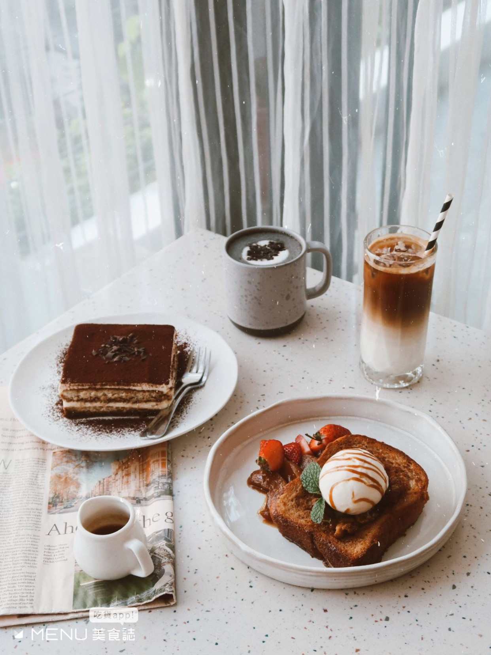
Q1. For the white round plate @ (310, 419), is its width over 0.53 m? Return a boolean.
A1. False

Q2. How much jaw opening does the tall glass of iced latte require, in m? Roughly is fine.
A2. 0.06

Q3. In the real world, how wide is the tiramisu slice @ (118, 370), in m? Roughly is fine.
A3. 0.12

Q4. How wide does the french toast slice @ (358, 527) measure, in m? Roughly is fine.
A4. 0.13

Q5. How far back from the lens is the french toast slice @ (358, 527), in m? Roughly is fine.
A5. 0.83

